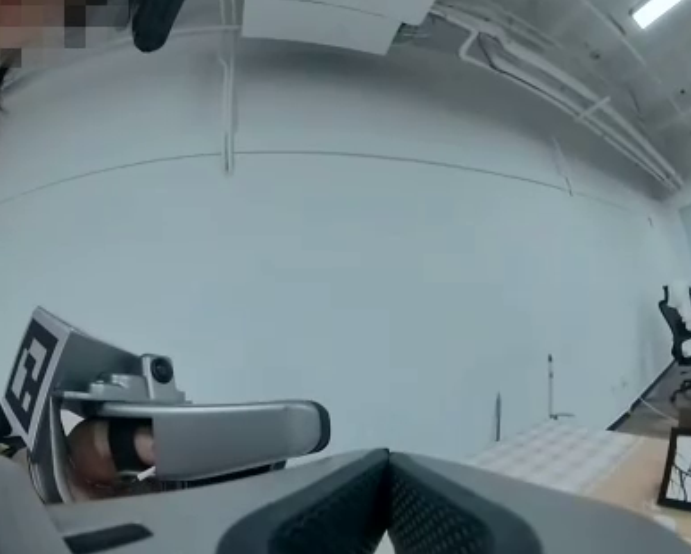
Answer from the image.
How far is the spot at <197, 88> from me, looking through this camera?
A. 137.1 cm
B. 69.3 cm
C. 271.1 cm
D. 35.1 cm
A
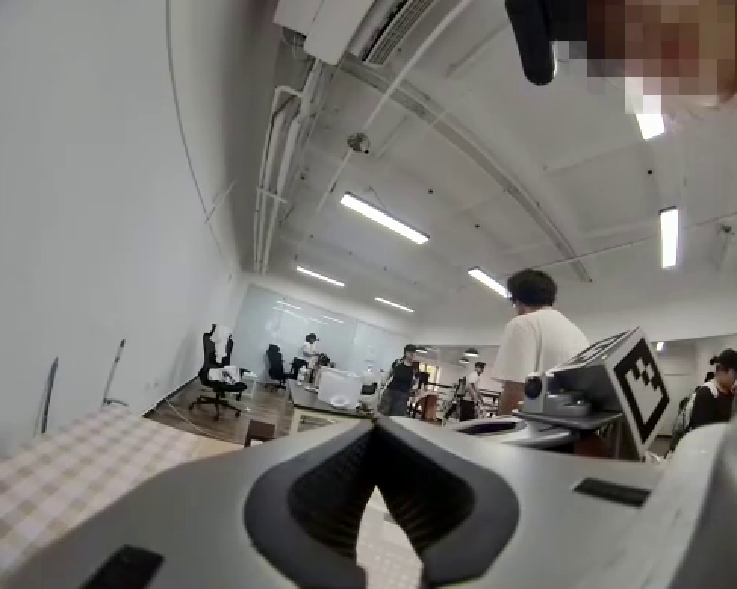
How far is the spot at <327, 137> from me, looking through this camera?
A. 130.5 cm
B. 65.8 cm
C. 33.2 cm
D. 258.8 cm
D
